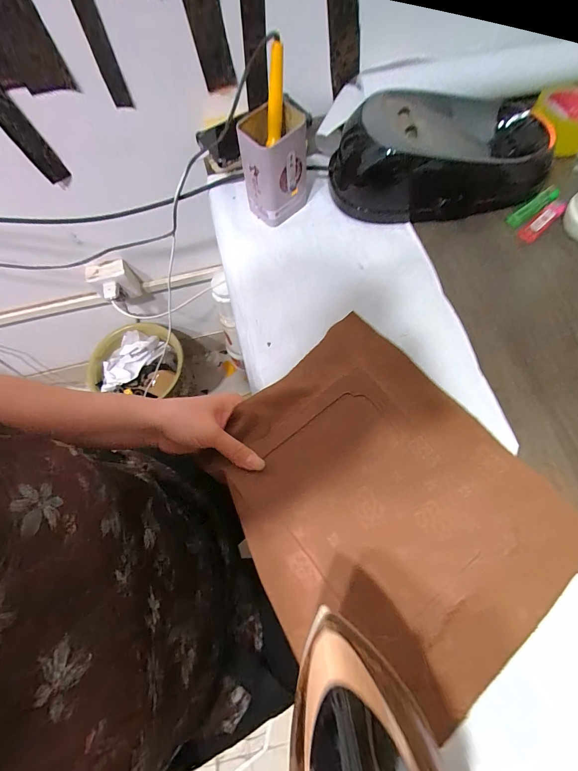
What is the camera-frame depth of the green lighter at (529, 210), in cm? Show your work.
Edges: (508, 225), (556, 187)
True size across the view ≈ 8.4 cm
Apparent size = √((556 - 508)² + (225 - 187)²) = 61 px
Focal length ≈ 340 px
Depth = focal length × true size / apparent size = 340 × 8.4 / 61 = 46.8 cm
